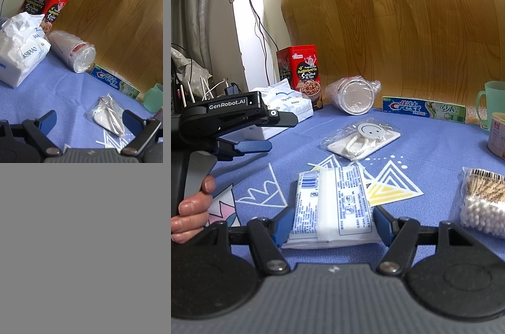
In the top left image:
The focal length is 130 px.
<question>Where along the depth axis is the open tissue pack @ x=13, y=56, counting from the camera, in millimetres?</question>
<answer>154 millimetres</answer>
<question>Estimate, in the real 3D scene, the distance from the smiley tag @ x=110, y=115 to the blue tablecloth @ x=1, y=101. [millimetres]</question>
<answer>185 millimetres</answer>
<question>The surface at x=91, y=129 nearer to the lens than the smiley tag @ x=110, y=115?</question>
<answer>yes</answer>
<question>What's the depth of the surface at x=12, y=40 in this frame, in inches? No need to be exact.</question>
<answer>6 inches</answer>
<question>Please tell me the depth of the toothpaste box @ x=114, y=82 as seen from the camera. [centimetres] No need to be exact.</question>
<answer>42 centimetres</answer>
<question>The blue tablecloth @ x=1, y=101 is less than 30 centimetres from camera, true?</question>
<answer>yes</answer>
